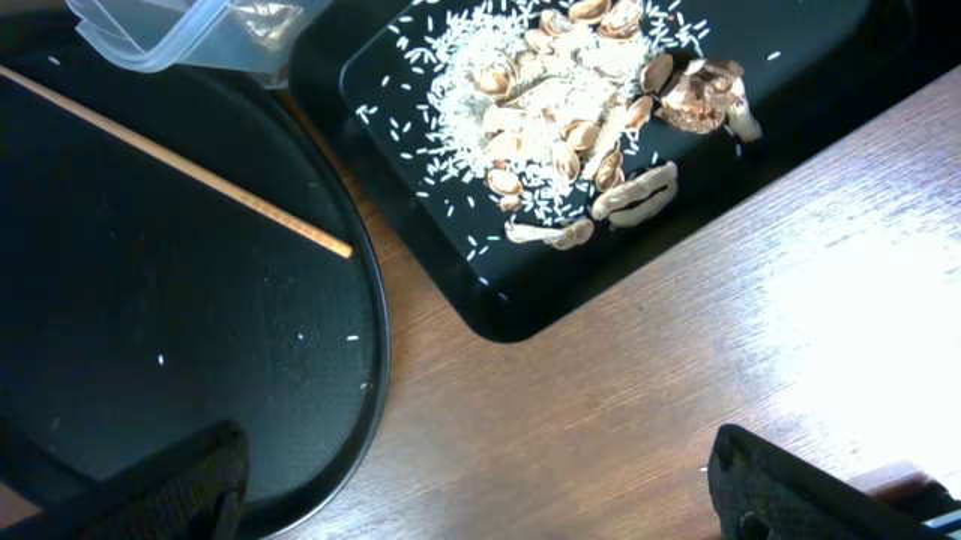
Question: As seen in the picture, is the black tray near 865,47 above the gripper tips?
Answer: Yes.

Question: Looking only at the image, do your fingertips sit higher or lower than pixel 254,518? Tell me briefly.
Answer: In the image, the fingertips appear higher than pixel 254,518.

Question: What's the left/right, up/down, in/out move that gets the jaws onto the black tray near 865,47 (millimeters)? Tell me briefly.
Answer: Go 188 millimetres to the right, 72 millimetres up and 187 millimetres forward.

